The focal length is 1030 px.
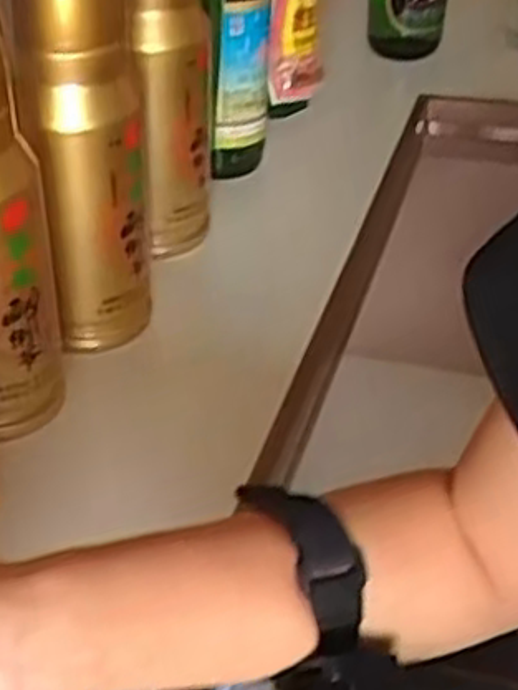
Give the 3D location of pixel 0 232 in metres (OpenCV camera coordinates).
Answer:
(-0.116, -0.050, 0.462)

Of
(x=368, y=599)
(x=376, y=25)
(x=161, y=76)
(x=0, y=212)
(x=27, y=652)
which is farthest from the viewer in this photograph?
(x=376, y=25)

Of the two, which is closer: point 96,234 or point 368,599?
point 368,599

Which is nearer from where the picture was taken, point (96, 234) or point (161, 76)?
point (96, 234)

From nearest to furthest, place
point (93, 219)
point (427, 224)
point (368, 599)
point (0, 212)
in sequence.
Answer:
point (368, 599) → point (0, 212) → point (93, 219) → point (427, 224)

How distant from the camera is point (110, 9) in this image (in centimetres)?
56.7

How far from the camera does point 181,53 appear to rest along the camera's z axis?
2.003 ft

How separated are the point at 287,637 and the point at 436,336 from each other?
1.07m

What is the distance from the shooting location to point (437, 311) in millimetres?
1364

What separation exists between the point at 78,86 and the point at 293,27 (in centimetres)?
34.3

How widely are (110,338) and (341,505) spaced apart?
23.7cm

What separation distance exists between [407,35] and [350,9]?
0.32 metres

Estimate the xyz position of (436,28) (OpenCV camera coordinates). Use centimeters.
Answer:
(15.6, -27.8, 95.4)

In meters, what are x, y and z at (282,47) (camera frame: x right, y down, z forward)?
(0.017, -0.225, 0.809)

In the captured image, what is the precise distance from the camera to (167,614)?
34.0 cm

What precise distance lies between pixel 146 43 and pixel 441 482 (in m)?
0.33

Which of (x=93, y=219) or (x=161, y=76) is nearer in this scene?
(x=93, y=219)

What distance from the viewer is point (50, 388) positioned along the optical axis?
20.86 inches

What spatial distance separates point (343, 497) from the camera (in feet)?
1.33

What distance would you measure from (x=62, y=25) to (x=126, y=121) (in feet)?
0.21

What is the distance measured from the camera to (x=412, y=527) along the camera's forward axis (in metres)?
0.39

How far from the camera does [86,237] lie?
55.2 cm

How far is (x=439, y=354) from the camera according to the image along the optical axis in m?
1.44
